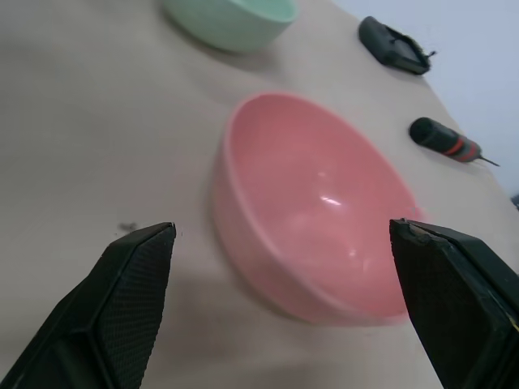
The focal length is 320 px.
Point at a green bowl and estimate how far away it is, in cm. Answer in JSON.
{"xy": [255, 23], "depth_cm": 24.4}
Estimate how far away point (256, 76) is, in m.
0.30
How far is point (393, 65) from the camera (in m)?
0.59
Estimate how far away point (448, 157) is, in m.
0.49
